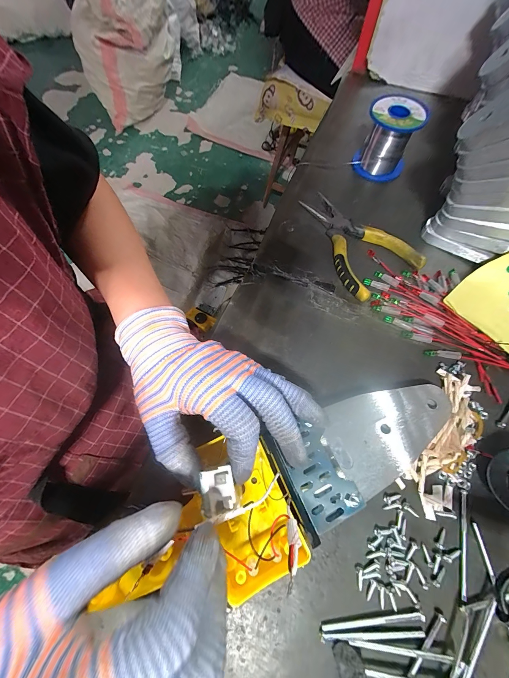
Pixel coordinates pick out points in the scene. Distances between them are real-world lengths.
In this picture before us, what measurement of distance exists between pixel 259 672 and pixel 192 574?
5.31 inches

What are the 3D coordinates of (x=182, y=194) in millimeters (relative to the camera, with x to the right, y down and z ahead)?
(-393, -784, 1445)

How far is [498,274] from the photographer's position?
0.921ft

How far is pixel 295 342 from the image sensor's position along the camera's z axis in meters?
0.263

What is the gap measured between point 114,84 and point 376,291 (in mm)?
2055

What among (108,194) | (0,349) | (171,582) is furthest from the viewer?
(108,194)

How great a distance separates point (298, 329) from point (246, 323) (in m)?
0.053

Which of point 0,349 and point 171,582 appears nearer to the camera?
point 171,582

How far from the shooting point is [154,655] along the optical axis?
0.096 m

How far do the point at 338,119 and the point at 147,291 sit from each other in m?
0.417

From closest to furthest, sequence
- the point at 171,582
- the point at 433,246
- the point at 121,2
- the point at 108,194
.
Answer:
the point at 171,582 → the point at 108,194 → the point at 433,246 → the point at 121,2

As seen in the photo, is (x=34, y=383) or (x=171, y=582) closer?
(x=171, y=582)

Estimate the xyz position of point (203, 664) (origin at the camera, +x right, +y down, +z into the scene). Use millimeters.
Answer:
(-21, 136, 111)

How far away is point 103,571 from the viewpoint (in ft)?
0.402

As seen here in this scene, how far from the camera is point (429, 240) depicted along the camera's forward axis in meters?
0.313

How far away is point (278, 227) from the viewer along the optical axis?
321mm

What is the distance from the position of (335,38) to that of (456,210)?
38.44 inches

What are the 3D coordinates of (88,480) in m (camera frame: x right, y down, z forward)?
(-0.168, 0.143, 0.269)

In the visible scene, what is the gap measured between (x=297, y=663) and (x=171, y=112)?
2392 millimetres

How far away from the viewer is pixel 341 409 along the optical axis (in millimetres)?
220

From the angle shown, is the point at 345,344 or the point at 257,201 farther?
the point at 257,201

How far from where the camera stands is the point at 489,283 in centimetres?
28.3

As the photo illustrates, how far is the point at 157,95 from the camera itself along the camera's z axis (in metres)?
1.694
